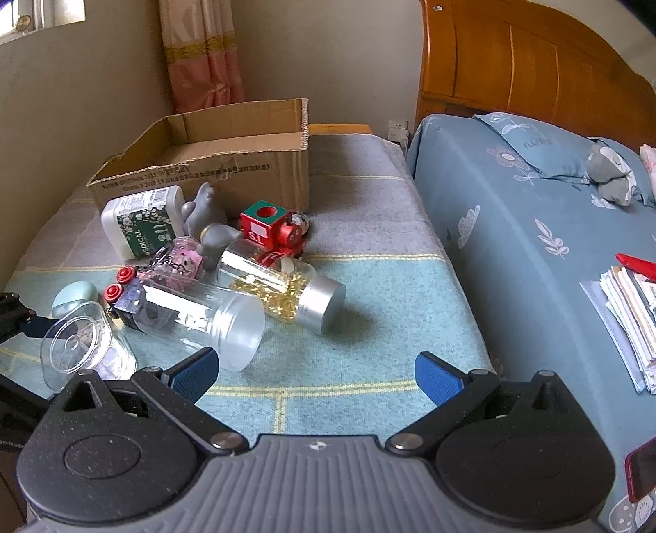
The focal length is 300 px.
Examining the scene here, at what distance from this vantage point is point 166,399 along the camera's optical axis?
7.0 centimetres

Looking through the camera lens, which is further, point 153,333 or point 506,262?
point 506,262

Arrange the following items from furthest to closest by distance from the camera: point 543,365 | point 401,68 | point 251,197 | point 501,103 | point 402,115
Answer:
point 402,115, point 401,68, point 501,103, point 543,365, point 251,197

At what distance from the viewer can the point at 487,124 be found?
89.1 cm

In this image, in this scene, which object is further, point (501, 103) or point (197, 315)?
point (501, 103)

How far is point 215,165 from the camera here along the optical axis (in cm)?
26.6

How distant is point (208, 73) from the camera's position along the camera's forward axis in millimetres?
752

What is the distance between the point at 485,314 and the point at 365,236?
1.465 ft

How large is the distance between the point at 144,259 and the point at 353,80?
114.6cm

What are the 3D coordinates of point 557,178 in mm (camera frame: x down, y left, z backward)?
(-300, -703, -648)

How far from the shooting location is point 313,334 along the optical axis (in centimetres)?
22.5

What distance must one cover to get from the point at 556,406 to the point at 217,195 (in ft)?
1.02

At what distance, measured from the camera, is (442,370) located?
0.10 meters

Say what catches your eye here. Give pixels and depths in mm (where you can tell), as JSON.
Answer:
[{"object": "blue bed sheet", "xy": [513, 230], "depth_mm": 502}, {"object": "silver lid", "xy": [322, 305], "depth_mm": 196}, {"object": "pillow", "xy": [537, 144], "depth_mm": 679}, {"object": "grey soft toy", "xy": [611, 174]}, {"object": "tall clear bottle", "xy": [197, 316]}, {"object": "wooden headboard", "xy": [513, 62], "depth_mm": 760}]

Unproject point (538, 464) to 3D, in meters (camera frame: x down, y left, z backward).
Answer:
(0.036, -0.043, -0.040)

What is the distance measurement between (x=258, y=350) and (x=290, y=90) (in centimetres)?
119.7

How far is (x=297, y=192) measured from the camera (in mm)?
296

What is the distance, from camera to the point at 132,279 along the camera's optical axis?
229 millimetres
